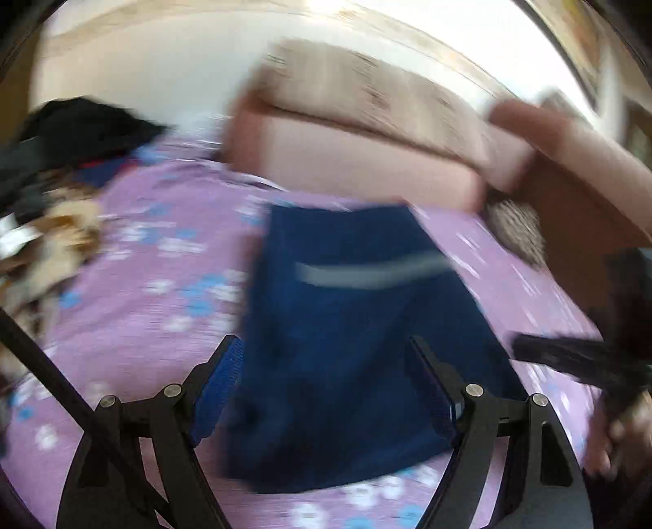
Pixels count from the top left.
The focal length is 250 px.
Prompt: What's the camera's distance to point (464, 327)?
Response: In camera coordinates, point (464, 327) has a depth of 22.7 cm.

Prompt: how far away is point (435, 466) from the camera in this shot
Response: Point (435, 466) sits 14.6 cm from the camera.

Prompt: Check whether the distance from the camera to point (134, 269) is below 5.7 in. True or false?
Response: false

